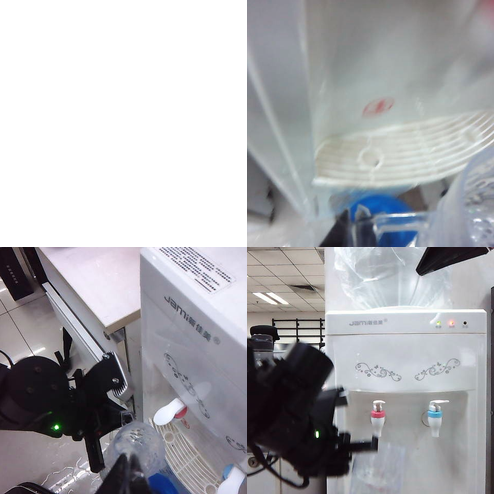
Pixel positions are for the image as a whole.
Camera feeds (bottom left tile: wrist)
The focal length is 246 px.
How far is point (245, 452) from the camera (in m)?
0.24
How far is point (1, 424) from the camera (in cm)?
26.5
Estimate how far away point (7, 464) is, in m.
1.01
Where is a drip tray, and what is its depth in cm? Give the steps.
Pixel: (189, 461)
Endpoints: (169, 465), (194, 446)
Apparent span = √((194 - 169)² + (465 - 446)²) = 31 px
Real span ≈ 6.1 cm
Distance = focal length · real span / apparent span = 246 · 6.1 / 31 = 48.4 cm
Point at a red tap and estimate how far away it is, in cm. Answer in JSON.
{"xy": [170, 412], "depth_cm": 31.2}
